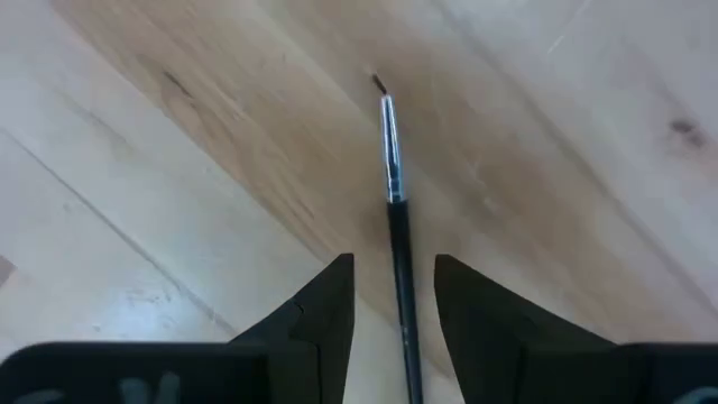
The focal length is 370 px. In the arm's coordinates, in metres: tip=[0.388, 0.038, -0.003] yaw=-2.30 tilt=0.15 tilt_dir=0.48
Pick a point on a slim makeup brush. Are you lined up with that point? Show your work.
Slim makeup brush: at (394, 191)
Spot straight below the gripper: (395, 260)
Error right in the image ≈ -0.001 m
Error up in the image ≈ 0.022 m
Image right, in the arm's axes = (cos(yaw), sin(yaw)) = (cos(-2.30), sin(-2.30)) = (-0.666, -0.746)
Image up, in the arm's axes = (-sin(yaw), cos(yaw)) = (0.746, -0.666)
Move = error right · image right + error up · image up = -0.001 · (-0.666, -0.746) + 0.022 · (0.746, -0.666) = (0.017, -0.014) m
Target = tip + move = (0.388, 0.038) + (0.017, -0.014) = (0.405, 0.024) m
Length of the move = √(0.017² + (-0.014)²) = 0.022 m
Lined up (within 0.02 m)? 0.022 ≥ 0.02, so no
